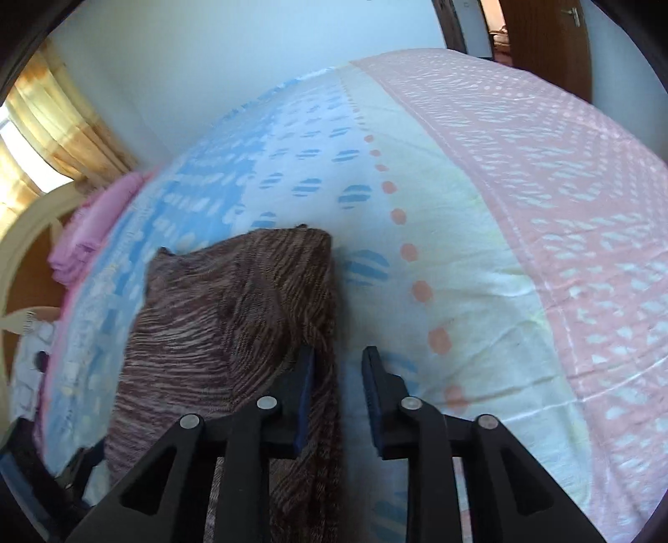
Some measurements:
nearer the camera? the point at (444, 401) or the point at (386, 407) The point at (386, 407).
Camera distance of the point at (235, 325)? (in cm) Approximately 13.9 cm.
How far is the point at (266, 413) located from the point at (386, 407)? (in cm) Approximately 3.9 cm.
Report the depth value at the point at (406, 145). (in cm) Approximately 21.8 cm.
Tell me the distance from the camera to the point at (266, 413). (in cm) Approximately 7.1 cm.
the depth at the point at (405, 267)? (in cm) Approximately 14.8 cm.
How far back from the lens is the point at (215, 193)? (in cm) Approximately 32.3 cm.
